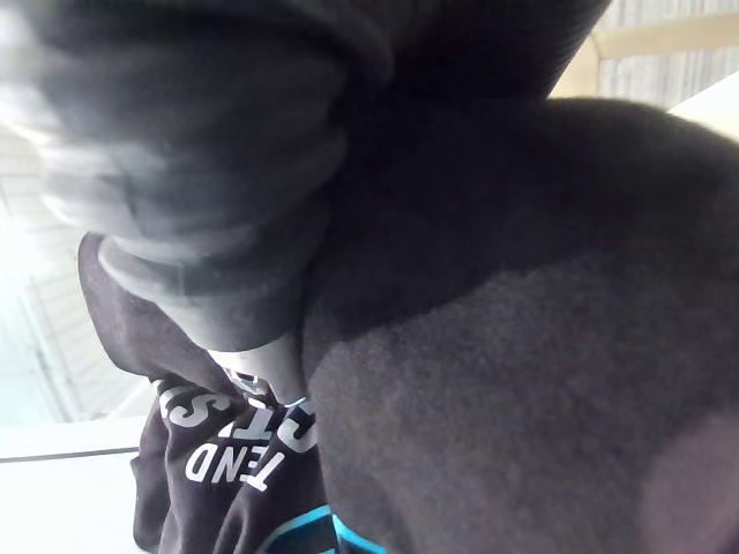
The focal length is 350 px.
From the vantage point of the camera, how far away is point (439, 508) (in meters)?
0.063

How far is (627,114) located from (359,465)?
0.076 metres

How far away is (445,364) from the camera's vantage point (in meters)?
0.066

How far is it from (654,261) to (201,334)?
2.75 inches

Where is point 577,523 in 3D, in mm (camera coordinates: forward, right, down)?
(38, 24, 26)

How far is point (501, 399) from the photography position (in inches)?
2.41

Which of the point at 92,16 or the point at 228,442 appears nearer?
the point at 92,16

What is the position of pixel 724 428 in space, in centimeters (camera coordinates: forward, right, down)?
(3.7, 4.0, 1.5)

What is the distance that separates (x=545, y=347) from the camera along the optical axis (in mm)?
61

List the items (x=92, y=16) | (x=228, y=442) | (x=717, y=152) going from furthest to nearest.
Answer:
(x=228, y=442) → (x=717, y=152) → (x=92, y=16)

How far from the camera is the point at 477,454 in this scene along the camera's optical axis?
61 mm

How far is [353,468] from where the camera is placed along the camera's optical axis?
6.3 centimetres

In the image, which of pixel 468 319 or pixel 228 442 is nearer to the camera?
pixel 468 319

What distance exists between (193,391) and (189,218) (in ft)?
0.363

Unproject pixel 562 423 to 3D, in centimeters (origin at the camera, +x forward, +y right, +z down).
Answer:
(4.1, 2.4, 1.6)

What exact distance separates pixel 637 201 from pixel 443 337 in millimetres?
37

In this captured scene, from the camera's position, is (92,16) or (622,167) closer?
(92,16)

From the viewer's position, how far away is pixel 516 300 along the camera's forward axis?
64 mm

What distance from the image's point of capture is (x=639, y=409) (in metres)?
0.039

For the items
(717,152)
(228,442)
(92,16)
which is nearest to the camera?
(92,16)

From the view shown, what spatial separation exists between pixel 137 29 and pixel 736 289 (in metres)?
0.081

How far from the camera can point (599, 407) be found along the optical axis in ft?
0.132
